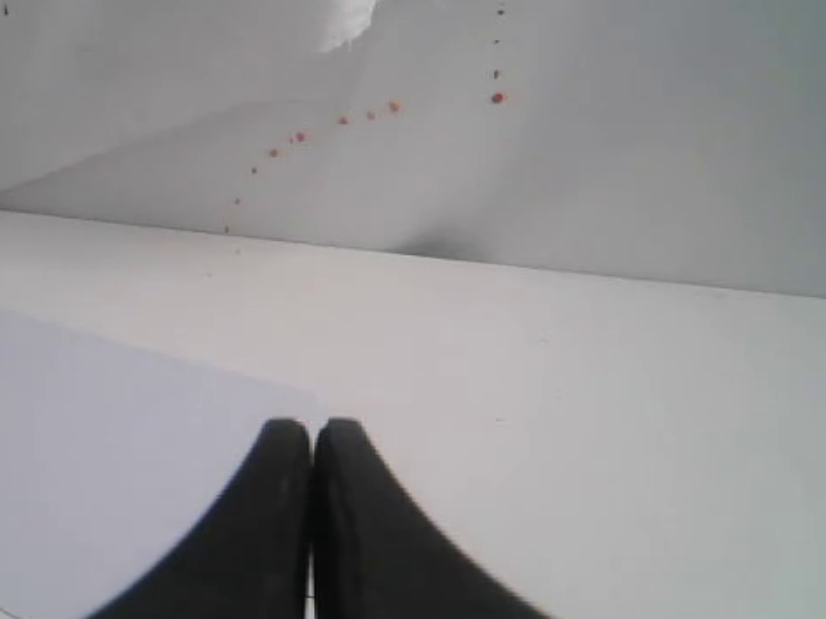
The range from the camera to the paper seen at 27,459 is 46.5 centimetres.
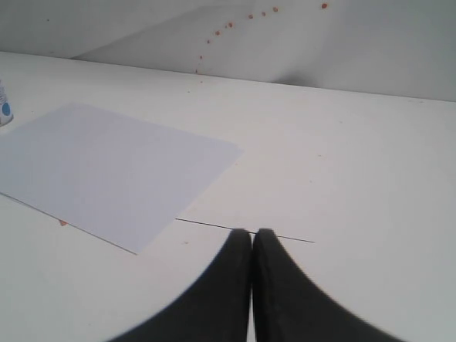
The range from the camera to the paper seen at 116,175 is 44.4 centimetres.
